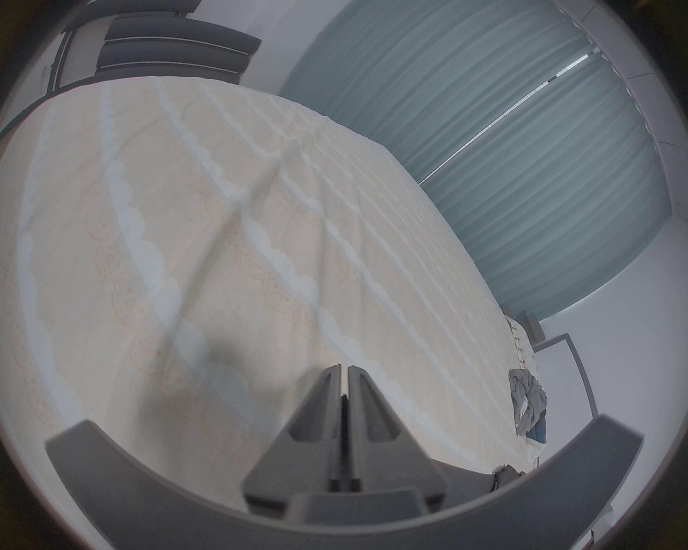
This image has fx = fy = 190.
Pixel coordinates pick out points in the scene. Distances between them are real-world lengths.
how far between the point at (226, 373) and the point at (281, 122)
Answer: 35.1 cm.
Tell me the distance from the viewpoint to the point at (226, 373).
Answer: 7.6 cm.
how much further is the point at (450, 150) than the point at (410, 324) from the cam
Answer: 86.7 cm.
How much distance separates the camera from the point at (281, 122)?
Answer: 24.7 cm.
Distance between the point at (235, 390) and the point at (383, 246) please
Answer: 22.2 cm.
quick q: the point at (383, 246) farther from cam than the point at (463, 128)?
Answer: Nope.
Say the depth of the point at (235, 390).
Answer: 7.4 cm.
